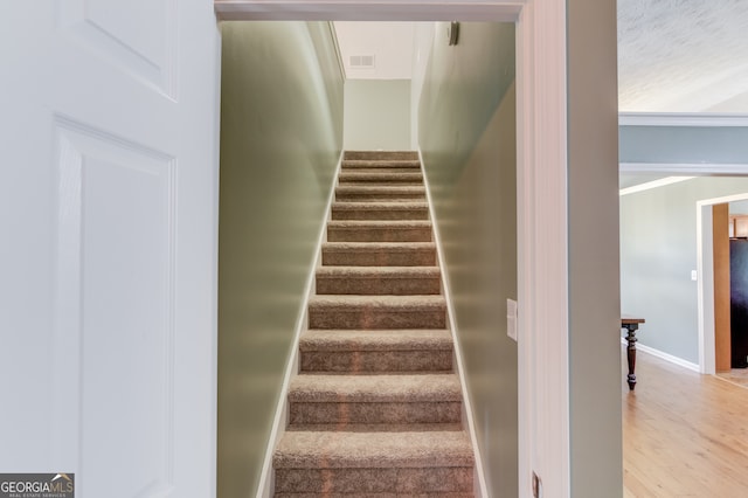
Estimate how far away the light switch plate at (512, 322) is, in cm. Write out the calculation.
Edge pixels: (512, 299), (512, 339)
Physical size ≈ 11.1 cm
Size in the image = 339 - 299 = 40 px
Focal length ≈ 370 px
Distance from the camera = focal length × physical size / size in the image = 370 × 11.1 / 40 = 102.7 cm
